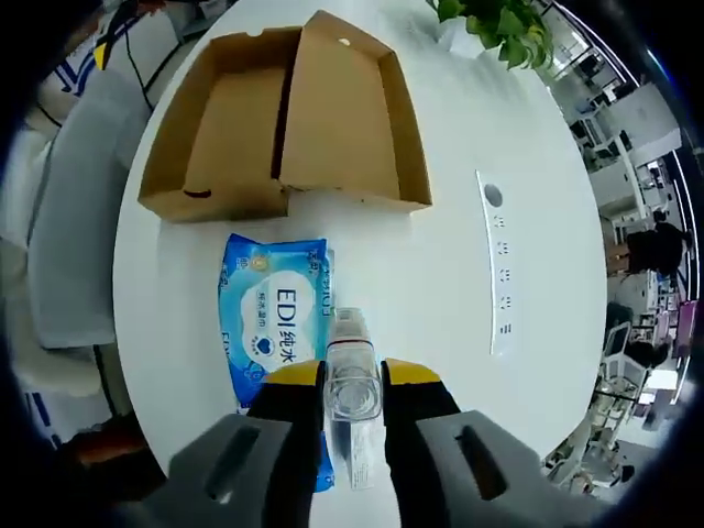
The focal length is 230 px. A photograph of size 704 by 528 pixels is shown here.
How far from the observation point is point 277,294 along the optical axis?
0.691ft

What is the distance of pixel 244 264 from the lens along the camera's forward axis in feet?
0.679

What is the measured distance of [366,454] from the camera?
0.587ft

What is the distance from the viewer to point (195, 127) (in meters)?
0.235

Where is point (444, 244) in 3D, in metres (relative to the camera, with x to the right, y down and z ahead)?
(0.121, -0.020, 0.287)

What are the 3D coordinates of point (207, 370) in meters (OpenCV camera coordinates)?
(-0.178, 0.134, 0.218)

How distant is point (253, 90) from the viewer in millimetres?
269

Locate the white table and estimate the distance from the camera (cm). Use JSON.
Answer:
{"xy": [528, 143], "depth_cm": 36.3}

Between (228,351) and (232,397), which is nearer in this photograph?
(228,351)

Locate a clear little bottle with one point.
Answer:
[353, 407]

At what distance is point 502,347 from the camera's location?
28.7cm

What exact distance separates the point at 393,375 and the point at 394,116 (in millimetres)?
316

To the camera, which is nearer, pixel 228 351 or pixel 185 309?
pixel 228 351

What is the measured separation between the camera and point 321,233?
26.2cm

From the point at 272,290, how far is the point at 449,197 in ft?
0.847

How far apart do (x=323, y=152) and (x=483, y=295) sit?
10.87 inches

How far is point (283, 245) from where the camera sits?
21.3cm

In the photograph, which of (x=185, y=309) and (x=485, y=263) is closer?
(x=185, y=309)

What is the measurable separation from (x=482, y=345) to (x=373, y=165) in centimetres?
28.7
